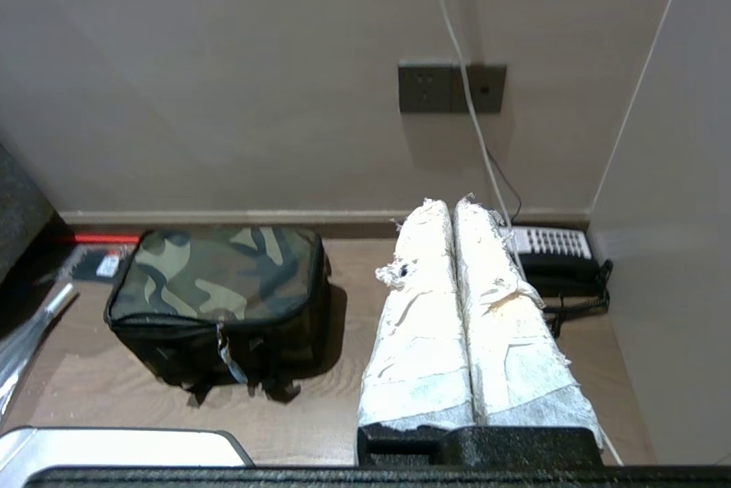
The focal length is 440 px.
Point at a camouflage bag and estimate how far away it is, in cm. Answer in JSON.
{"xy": [217, 314], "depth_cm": 67.6}
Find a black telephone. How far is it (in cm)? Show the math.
Pixel: (564, 270)
Opposite edges: (548, 227), (589, 314)
Span in pixels = sqrt((589 - 548)^2 + (314 - 227)^2) = 96 px
True span ≈ 20.5 cm
Distance from the camera = focal length * true span / span in pixels = 440 * 20.5 / 96 = 94.0 cm
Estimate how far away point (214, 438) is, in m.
0.47
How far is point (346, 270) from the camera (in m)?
0.95
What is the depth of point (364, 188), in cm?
90.6
